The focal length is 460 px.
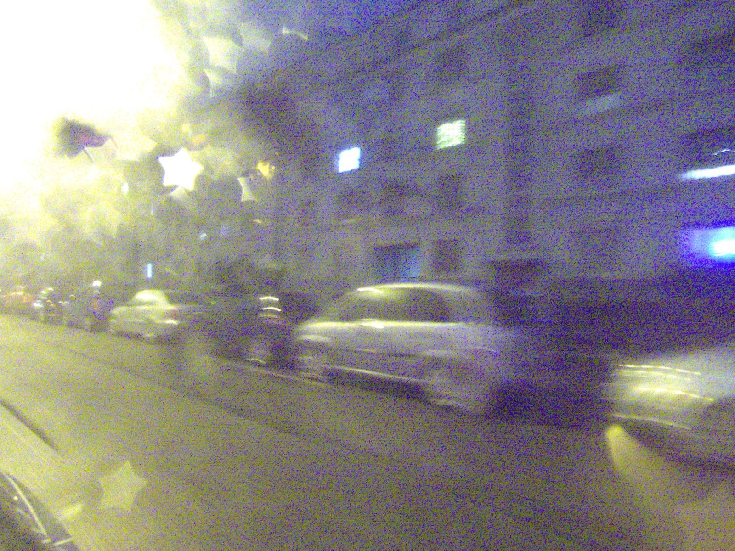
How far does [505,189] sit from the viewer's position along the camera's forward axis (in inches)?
785

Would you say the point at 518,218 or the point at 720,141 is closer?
the point at 720,141

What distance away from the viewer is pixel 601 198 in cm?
1680

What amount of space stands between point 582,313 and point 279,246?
2408 centimetres

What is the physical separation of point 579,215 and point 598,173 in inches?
65.5

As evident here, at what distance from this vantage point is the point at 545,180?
18.4 metres

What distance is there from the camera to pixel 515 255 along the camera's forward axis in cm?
1924

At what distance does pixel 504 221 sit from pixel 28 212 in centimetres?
4253

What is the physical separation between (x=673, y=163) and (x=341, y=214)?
55.4ft

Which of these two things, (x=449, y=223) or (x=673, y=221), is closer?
(x=673, y=221)

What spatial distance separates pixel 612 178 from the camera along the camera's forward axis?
16.8 m

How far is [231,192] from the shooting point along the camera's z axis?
3559 centimetres

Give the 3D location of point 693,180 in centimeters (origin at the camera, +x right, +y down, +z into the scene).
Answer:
(1086, -309, 1475)

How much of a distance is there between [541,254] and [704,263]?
7253mm

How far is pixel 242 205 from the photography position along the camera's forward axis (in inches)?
1352

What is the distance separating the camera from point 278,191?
105 feet

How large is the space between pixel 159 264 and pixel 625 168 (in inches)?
1602

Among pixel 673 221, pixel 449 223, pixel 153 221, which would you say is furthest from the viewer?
pixel 153 221

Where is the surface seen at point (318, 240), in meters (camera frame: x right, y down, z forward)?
(-2.98, -2.07, 28.15)

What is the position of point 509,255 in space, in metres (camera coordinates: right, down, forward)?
(6.13, -0.84, 19.41)

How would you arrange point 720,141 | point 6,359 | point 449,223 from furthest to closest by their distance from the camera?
point 449,223
point 6,359
point 720,141

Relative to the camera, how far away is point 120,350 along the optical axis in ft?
34.9

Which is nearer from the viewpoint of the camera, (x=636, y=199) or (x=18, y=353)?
(x=18, y=353)
